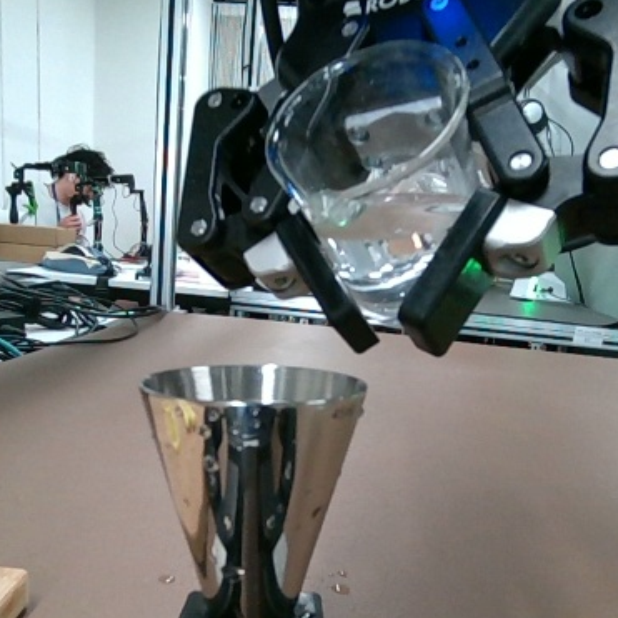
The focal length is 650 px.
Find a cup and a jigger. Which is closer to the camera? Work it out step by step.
Cup: pixel (367, 142), depth ≈ 20.4 cm
Jigger: pixel (252, 438), depth ≈ 11.1 cm
Comparison: 11.1 < 20.4
Answer: jigger
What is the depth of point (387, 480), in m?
0.512
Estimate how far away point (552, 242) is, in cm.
18.5
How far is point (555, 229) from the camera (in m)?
0.185
